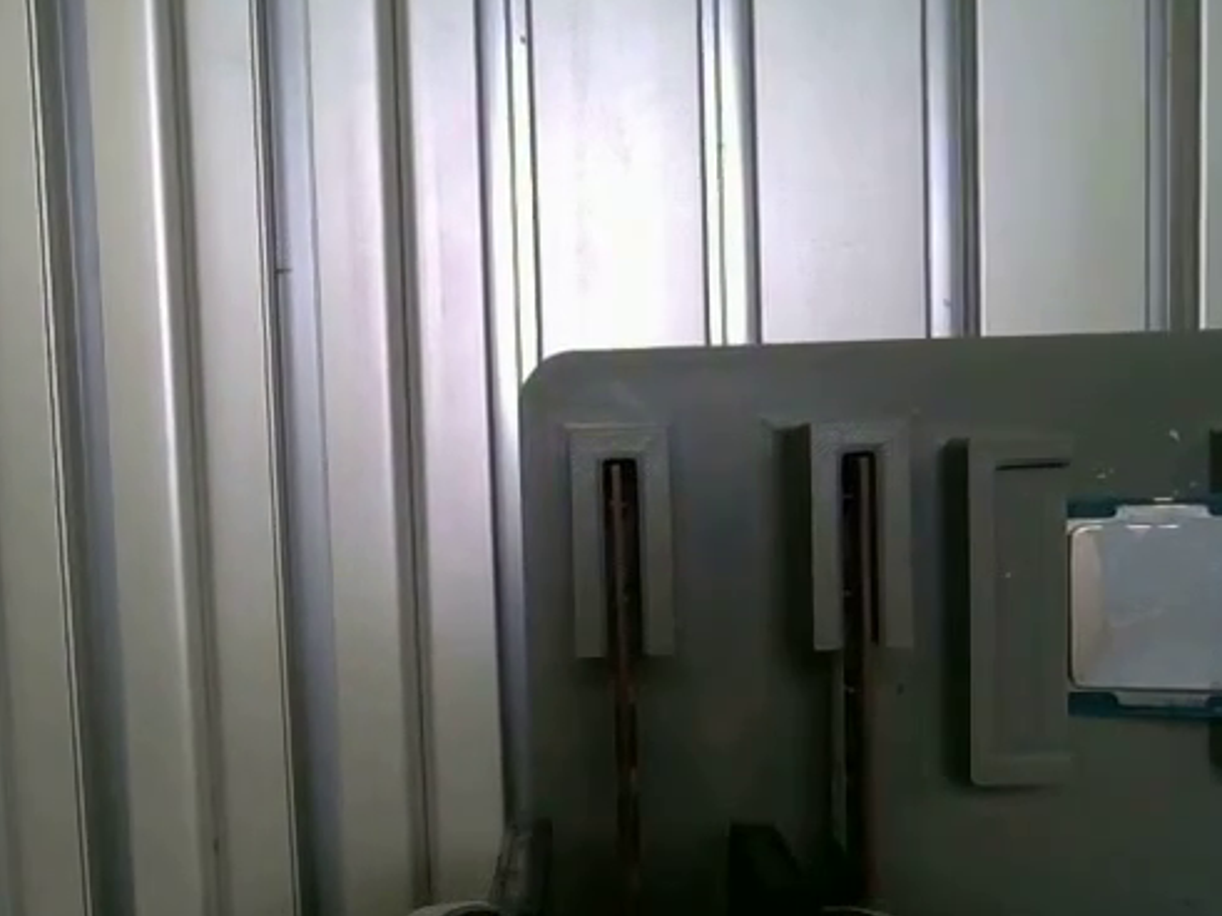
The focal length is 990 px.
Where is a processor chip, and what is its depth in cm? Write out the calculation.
Position in the image: (1178, 581)
Endpoints: (1179, 499), (1179, 715)
Apparent size = 715 - 499 = 216 px
Real size ≈ 3.6 cm
Depth = focal length × real size / apparent size = 990 × 3.6 / 216 = 16.5 cm
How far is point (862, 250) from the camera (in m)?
0.173
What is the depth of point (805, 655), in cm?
16.8
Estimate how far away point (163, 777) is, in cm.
18.1
